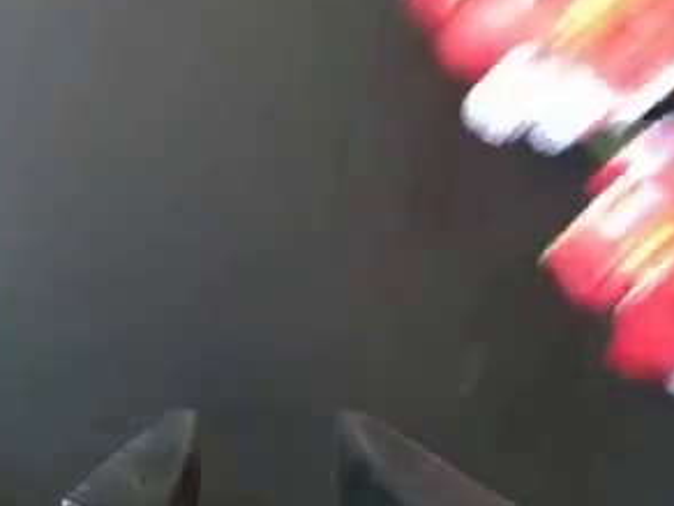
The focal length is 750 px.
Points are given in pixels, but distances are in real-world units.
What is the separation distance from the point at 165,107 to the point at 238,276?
1.69 inches

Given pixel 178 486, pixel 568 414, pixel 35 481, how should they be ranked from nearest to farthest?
pixel 178 486, pixel 35 481, pixel 568 414

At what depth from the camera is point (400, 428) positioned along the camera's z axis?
0.17m

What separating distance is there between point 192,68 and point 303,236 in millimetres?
47

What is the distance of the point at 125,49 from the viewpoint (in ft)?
0.57

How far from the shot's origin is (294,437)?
16.2 centimetres

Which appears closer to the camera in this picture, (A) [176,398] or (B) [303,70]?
(A) [176,398]

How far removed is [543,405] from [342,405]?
1.75 inches

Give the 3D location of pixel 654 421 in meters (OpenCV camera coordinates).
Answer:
(0.069, 0.038, 0.176)

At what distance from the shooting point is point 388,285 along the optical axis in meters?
0.17

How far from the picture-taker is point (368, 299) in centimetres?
17.1

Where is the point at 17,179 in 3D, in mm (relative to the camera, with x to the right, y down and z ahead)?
(-73, -17, 163)

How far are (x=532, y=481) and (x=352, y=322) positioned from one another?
2.06 inches

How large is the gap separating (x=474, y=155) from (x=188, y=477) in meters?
0.12

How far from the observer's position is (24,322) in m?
0.16

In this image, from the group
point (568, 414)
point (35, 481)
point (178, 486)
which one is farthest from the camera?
point (568, 414)

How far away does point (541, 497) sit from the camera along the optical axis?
0.17 meters

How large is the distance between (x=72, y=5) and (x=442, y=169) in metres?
0.09

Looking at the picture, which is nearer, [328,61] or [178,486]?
[178,486]

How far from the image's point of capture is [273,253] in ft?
0.56

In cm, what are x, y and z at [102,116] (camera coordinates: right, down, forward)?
(-5.4, -3.2, 17.0)

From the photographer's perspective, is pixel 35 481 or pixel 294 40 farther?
pixel 294 40

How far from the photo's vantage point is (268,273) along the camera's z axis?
0.17 m
